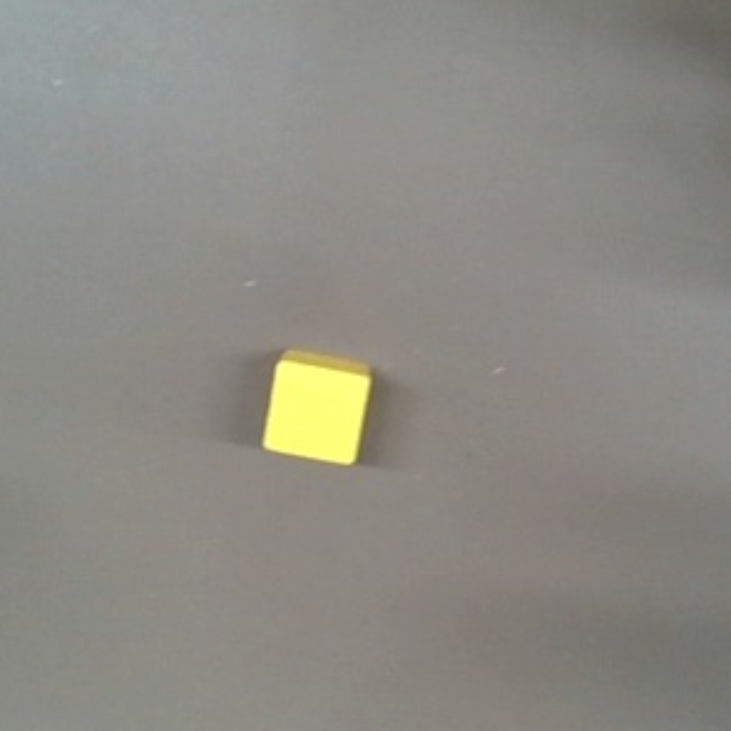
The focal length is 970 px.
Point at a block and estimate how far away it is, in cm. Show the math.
Position in the image: (321, 409)
Opposite edges: (266, 398), (367, 416)
Apparent span = √((367 − 266)² + (416 − 398)²) = 103 px
True span ≈ 5.4 cm
Distance from the camera = focal length × true span / apparent span = 970 × 5.4 / 103 = 50.9 cm
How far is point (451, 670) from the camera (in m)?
0.595
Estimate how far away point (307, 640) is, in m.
0.591
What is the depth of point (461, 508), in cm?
57.4
